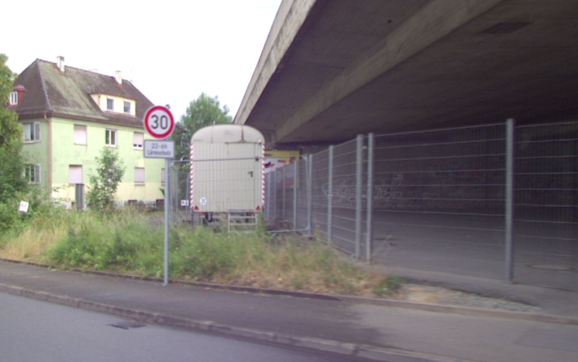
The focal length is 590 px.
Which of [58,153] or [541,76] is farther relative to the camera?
[58,153]

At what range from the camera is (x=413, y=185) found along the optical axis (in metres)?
41.1

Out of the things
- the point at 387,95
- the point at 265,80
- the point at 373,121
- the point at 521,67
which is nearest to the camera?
the point at 521,67

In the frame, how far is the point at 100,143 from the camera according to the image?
43.5 m

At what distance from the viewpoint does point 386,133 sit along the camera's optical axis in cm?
3734

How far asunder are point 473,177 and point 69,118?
1078 inches

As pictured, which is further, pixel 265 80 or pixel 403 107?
pixel 403 107

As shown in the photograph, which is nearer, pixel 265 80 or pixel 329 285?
pixel 329 285

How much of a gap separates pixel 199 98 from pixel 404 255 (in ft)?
140

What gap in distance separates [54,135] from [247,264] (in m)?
33.1

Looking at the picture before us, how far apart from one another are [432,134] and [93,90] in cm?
2629

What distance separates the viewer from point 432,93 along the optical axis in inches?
863

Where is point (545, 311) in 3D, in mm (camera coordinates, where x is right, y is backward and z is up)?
(2876, -7222, -1445)

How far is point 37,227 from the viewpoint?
17.7 meters

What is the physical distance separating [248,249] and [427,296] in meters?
3.62

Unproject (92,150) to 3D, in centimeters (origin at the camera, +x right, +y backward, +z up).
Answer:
(-1462, -4272, 221)

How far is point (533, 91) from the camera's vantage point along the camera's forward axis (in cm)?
2256

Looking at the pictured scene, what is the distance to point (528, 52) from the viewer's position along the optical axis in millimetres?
15682

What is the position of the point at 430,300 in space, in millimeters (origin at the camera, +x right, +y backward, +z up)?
(1760, -7836, -1478)

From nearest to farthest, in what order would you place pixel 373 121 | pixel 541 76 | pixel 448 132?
pixel 541 76
pixel 373 121
pixel 448 132

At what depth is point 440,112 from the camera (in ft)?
90.9

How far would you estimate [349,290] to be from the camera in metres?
8.61

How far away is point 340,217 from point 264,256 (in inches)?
92.9
